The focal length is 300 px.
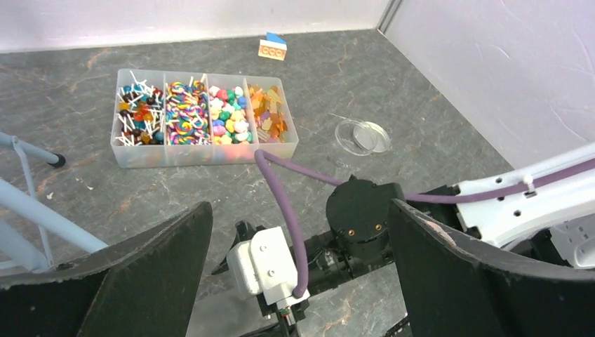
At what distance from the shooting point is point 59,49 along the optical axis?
57.5 centimetres

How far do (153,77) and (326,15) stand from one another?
0.548 meters

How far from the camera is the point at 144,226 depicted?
432 millimetres

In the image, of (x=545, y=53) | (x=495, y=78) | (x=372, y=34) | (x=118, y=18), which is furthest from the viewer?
(x=372, y=34)

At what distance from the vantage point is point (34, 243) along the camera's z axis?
1.258 feet

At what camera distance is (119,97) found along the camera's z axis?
0.491m

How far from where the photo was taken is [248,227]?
0.302 metres

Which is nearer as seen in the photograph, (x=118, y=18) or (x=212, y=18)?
(x=118, y=18)

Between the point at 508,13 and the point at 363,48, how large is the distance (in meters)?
0.356

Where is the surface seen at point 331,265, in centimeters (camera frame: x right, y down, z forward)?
(2.9, 9.4, 30.0)

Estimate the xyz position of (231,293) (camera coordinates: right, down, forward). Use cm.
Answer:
(-9.6, 17.0, 41.4)

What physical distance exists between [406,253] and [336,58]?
77.1cm

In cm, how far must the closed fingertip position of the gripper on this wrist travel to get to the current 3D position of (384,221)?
11.6

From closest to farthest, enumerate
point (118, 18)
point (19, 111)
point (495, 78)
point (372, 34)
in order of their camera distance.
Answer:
point (19, 111)
point (118, 18)
point (495, 78)
point (372, 34)

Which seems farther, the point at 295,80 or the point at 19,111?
the point at 295,80

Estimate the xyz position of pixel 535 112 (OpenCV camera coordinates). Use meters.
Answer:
(0.561, -0.137, 0.725)

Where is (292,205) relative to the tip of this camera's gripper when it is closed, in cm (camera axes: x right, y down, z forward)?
(-1.4, 4.3, 37.1)

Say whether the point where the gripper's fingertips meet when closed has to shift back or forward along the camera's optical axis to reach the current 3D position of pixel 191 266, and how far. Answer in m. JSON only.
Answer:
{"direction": "back", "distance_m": 0.027}

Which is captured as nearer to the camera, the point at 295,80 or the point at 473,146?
the point at 295,80

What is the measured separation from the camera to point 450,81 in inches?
34.59

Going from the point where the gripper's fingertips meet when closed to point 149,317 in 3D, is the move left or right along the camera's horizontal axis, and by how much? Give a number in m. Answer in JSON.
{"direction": "left", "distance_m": 0.043}

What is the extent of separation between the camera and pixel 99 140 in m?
0.487

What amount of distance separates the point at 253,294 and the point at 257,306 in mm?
213

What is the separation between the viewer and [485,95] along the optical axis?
806mm

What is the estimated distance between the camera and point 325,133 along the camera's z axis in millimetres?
642

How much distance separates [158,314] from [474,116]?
92.6 cm

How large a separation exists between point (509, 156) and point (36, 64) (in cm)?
105.9
